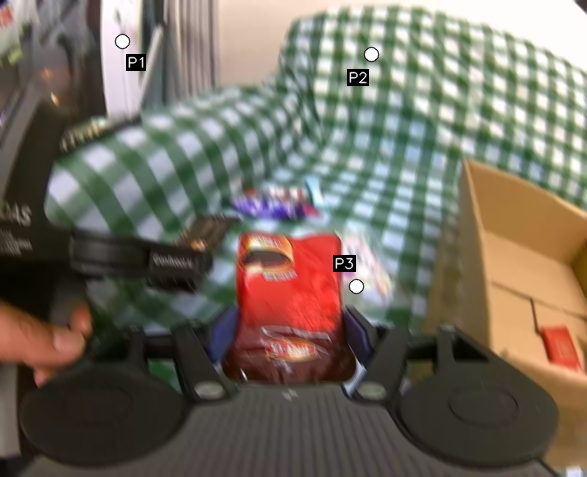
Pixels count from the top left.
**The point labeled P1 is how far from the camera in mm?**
Its depth is about 678 mm.

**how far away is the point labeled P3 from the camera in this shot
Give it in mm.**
Around 304 mm.

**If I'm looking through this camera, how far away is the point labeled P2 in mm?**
Depth: 503 mm.

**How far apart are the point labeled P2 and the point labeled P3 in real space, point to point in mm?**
Close to 542 mm.

